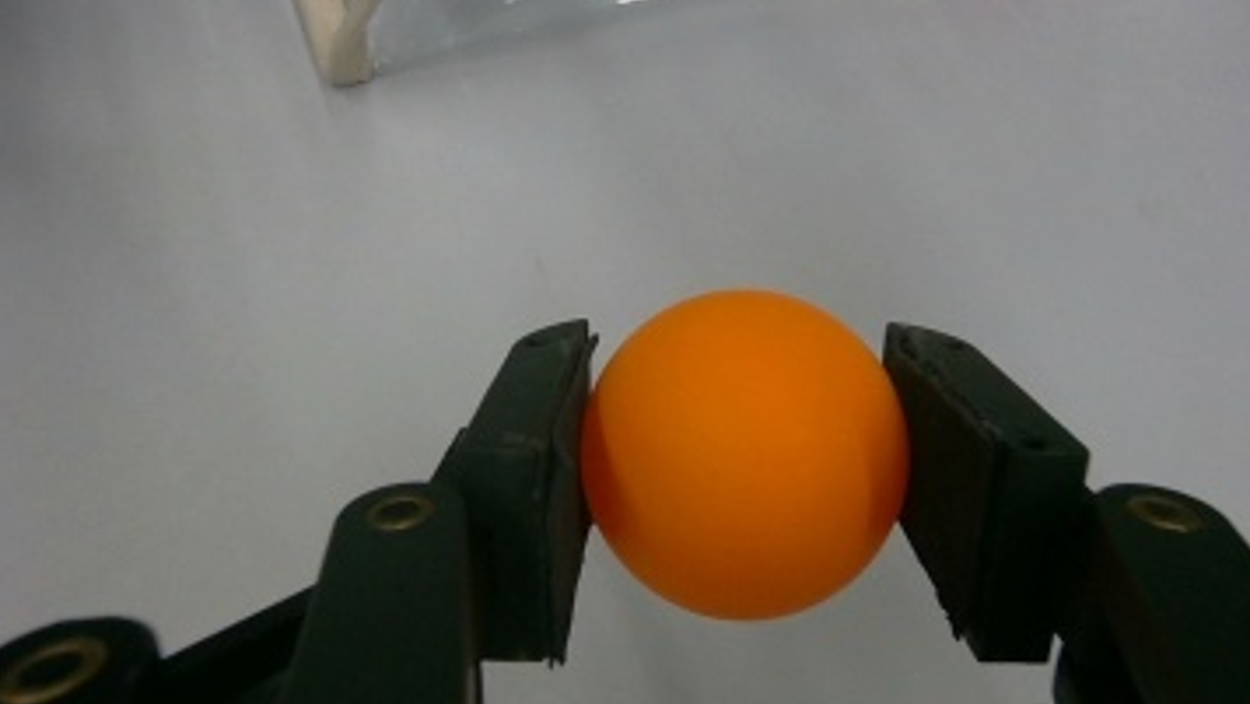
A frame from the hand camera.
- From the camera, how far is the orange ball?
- Around 69 mm
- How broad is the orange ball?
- Around 32 mm
